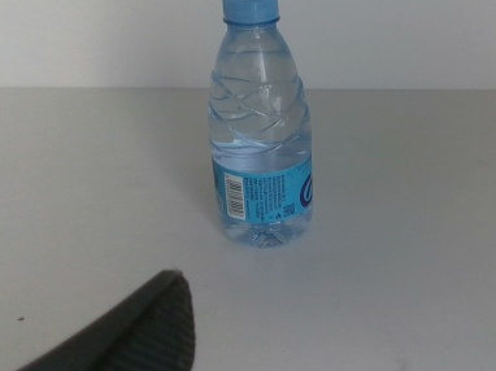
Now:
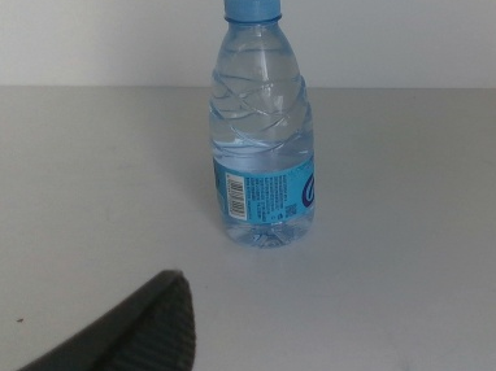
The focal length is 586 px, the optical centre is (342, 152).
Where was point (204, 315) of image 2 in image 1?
[203, 314]
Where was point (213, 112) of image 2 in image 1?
[212, 113]
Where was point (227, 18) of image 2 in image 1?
[226, 20]
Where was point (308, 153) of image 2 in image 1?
[306, 154]
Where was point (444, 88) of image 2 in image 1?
[442, 90]
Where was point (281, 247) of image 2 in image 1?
[279, 246]
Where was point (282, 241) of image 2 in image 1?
[280, 241]
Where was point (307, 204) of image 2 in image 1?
[304, 204]
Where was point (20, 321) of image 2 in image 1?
[20, 319]
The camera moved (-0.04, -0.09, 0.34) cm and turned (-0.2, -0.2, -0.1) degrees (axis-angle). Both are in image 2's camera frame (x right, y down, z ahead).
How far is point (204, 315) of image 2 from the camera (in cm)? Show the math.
Match in image 1: (203, 314)
Lens distortion: small
Without the rotation = (203, 314) rotated by (0.2, 0.2, 0.1) degrees = (205, 311)
Shift in y = 311 - 315 = -4 px, too small to triangulate
Estimated depth ≈ 35.2 cm
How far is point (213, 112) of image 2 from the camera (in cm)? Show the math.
Match in image 1: (212, 113)
Lens distortion: small
Without the rotation = (212, 113) rotated by (0.2, 0.2, 0.1) degrees = (214, 111)
Shift in x = 214 - 213 = 1 px, too small to triangulate
Estimated depth ≈ 36.1 cm
